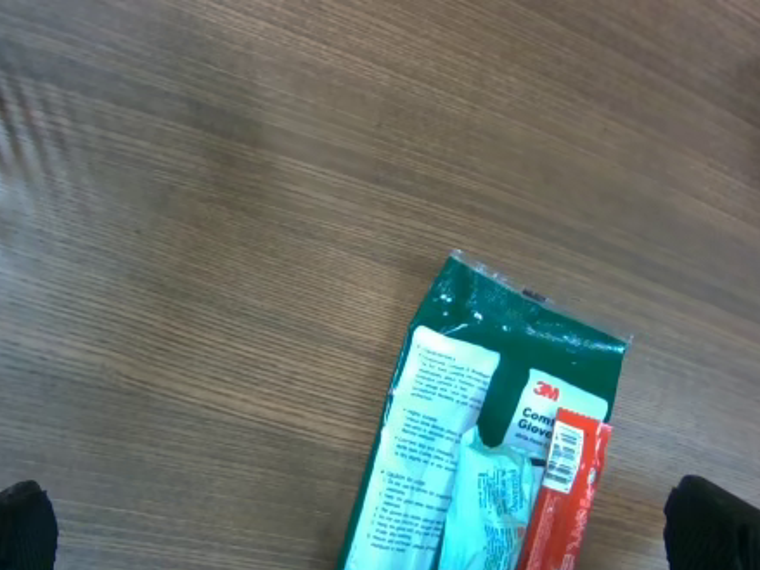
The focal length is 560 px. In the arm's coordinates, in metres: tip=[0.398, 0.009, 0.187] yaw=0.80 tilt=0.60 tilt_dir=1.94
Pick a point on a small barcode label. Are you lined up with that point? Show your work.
Small barcode label: at (566, 447)
Where the gripper would land if it went straight down: (264, 408)
Offset right in the image ≈ 0.144 m
Offset up in the image ≈ -0.018 m
Image right, in the arm's axes = (cos(yaw), sin(yaw)) = (cos(0.80), sin(0.80)) = (0.697, 0.717)
Image up, in the arm's axes = (-sin(yaw), cos(yaw)) = (-0.717, 0.697)
Move = offset right · image right + offset up · image up = 0.144 · (0.697, 0.717) + (-0.018) · (-0.717, 0.697) = (0.113, 0.091) m
Goal = tip + move = (0.398, 0.009) + (0.113, 0.091) = (0.511, 0.100) m
Length of the move = √(0.113² + 0.091²) = 0.145 m
Lined up (within 0.02 m)? 0.145 ≥ 0.02, so no
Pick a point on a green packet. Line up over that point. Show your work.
Green packet: at (504, 361)
Where the gripper would land if it went straight down: (264, 408)
Offset right in the image ≈ 0.130 m
Offset up in the image ≈ 0.024 m
Image right, in the arm's axes = (cos(yaw), sin(yaw)) = (cos(0.80), sin(0.80)) = (0.697, 0.717)
Image up, in the arm's axes = (-sin(yaw), cos(yaw)) = (-0.717, 0.697)
Move = offset right · image right + offset up · image up = 0.130 · (0.697, 0.717) + 0.024 · (-0.717, 0.697) = (0.073, 0.110) m
Goal = tip + move = (0.398, 0.009) + (0.073, 0.110) = (0.471, 0.119) m
Length of the move = √(0.073² + 0.110²) = 0.132 m
Already lined up (within 0.02 m)? 0.132 ≥ 0.02, so no
